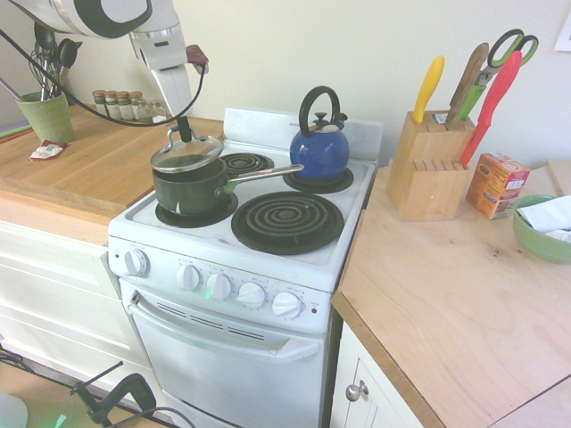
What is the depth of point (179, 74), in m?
0.550
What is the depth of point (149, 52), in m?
0.534
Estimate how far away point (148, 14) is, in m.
0.507
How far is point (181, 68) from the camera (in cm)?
55.2
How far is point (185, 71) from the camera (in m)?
0.553
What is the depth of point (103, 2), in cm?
44.9
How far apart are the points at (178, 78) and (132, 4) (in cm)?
11.2
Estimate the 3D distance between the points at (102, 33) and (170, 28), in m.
0.115
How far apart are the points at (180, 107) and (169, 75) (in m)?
0.051
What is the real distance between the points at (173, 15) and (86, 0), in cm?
14.4
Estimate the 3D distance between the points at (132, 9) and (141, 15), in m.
0.015
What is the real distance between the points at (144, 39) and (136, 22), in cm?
5.3
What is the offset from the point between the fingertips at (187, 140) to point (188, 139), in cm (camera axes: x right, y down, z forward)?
0.4, 0.0, -0.9
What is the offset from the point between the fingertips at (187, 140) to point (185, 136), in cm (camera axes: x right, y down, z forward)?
-0.1, -0.4, -1.7
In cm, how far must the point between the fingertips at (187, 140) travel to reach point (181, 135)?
2.3
